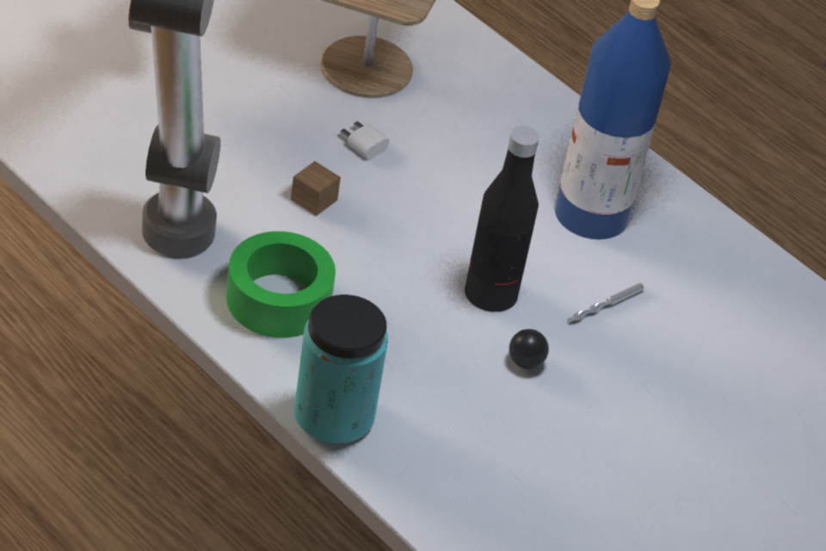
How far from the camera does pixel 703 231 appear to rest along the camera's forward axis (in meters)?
2.44

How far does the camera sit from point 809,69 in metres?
3.91

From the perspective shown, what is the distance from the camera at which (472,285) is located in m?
2.29

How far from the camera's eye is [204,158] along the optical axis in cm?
221.7

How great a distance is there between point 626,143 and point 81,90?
0.65 meters

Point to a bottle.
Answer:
(613, 125)

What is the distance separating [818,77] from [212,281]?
191.6 cm

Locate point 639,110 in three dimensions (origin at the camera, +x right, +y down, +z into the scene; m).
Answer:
(0.246, -0.179, 2.273)

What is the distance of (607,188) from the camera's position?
2350 millimetres

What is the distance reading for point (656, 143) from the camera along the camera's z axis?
3.70 m

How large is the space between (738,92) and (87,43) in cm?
162.5

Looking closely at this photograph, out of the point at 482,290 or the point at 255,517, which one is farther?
the point at 255,517

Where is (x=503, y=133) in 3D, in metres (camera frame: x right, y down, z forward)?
(0.109, -0.170, 2.518)

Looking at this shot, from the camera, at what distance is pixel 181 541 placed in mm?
2949

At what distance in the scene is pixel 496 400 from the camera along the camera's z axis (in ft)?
7.25

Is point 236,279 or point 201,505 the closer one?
point 236,279

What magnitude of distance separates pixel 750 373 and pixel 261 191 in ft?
1.92

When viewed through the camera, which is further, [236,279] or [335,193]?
[335,193]
